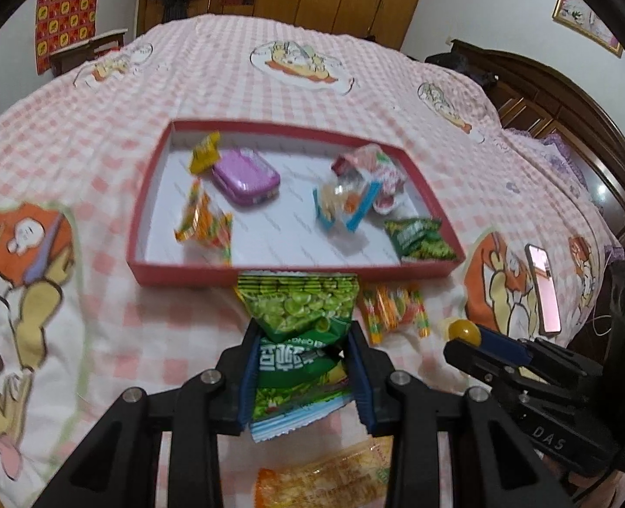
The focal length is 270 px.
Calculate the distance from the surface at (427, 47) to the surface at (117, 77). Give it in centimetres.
270.6 cm

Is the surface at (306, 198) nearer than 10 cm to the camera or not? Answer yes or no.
no

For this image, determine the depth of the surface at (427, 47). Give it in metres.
1.836 m

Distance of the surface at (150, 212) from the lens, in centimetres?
18.2 cm

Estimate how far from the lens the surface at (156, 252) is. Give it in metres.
0.170 m

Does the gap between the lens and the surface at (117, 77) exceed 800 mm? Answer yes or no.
no

